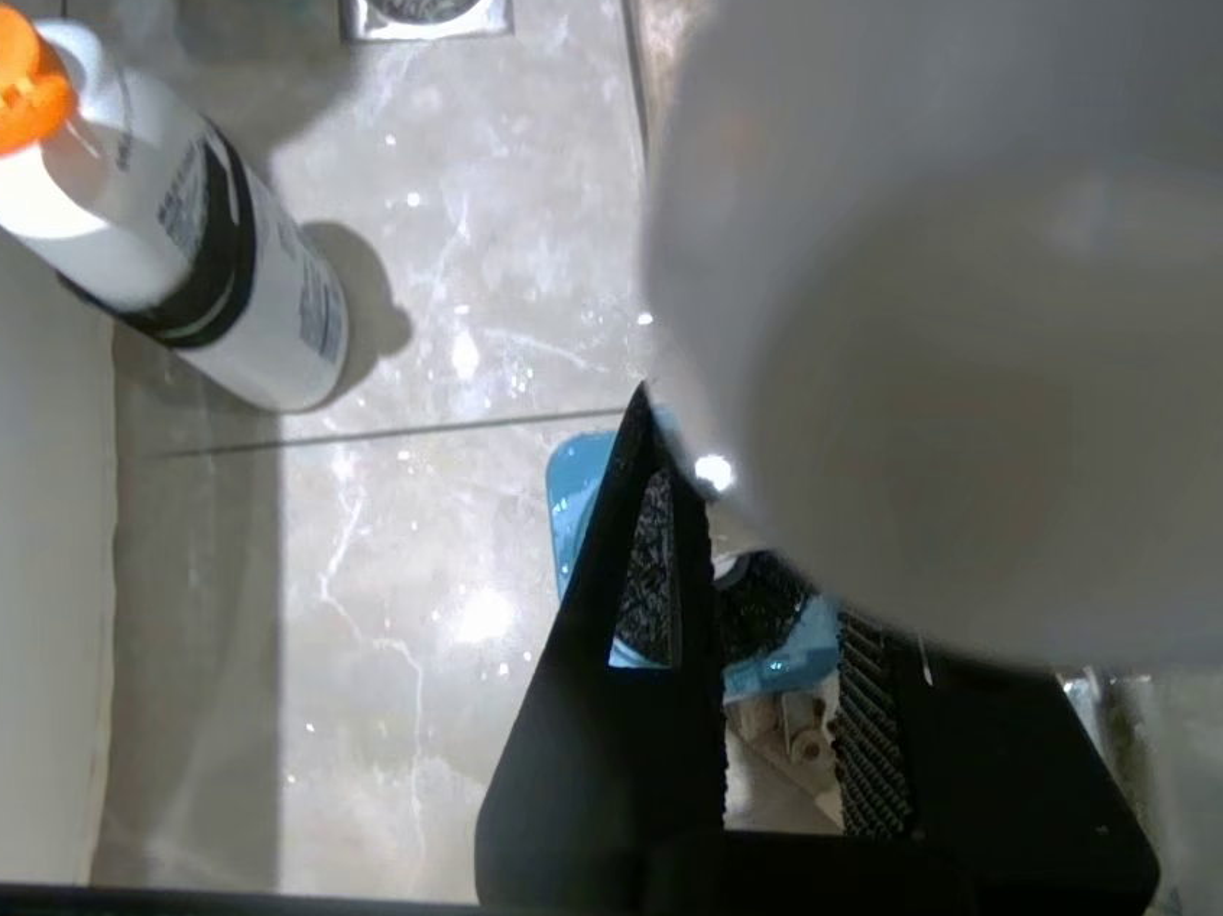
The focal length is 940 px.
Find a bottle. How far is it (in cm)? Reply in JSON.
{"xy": [117, 184], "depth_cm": 29.0}
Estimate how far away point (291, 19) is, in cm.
55.4
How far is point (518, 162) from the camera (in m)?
0.55
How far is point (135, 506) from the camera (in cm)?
49.8
